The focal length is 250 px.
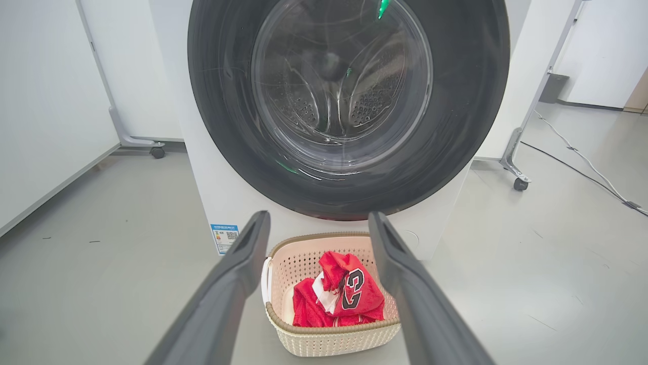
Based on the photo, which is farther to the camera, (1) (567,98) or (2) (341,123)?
(1) (567,98)

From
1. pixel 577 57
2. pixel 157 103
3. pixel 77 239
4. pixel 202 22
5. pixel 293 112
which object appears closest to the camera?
pixel 202 22

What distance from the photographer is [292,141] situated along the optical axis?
495 millimetres

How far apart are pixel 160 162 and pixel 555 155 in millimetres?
2138

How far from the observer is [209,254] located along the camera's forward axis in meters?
0.68

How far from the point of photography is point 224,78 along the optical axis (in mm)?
400

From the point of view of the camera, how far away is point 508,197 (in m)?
1.02

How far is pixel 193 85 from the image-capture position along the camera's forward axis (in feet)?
1.28

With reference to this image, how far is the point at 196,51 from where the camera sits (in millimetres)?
358

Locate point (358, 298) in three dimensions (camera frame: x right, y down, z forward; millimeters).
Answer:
(62, 185, 449)

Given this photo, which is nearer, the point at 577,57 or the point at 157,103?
the point at 157,103

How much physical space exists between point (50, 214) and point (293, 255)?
864mm

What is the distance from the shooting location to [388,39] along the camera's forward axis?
1.308ft

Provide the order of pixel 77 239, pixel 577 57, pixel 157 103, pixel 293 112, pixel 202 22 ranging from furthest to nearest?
pixel 577 57 → pixel 157 103 → pixel 77 239 → pixel 293 112 → pixel 202 22

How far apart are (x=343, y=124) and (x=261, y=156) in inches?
6.88

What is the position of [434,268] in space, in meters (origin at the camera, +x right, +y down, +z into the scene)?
(0.303, 0.200, 0.680)

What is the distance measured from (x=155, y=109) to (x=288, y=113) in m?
0.85

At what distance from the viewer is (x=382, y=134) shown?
490 millimetres

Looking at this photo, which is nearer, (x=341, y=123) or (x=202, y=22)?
(x=202, y=22)

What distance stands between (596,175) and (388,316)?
5.015 ft

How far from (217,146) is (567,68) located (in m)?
3.69

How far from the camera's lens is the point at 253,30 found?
0.38m

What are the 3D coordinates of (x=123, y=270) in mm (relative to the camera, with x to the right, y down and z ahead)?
(-514, 190, 621)
